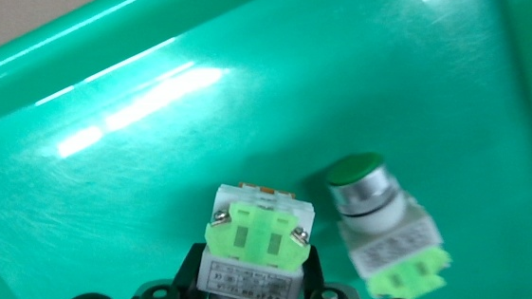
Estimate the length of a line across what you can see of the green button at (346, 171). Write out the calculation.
Physical size ≈ 2.5 cm
Endpoints: (327, 181), (379, 155)
Size in pixels = √((379 - 327)² + (181 - 155)²) = 58 px
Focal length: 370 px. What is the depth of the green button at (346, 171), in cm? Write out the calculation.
Depth = focal length · physical size / size in pixels = 370 · 2.5 / 58 = 15.9 cm
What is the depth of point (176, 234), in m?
0.182
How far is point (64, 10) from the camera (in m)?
0.157
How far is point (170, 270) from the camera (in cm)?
18.7
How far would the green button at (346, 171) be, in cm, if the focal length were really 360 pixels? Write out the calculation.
Depth = focal length · physical size / size in pixels = 360 · 2.5 / 58 = 15.5 cm
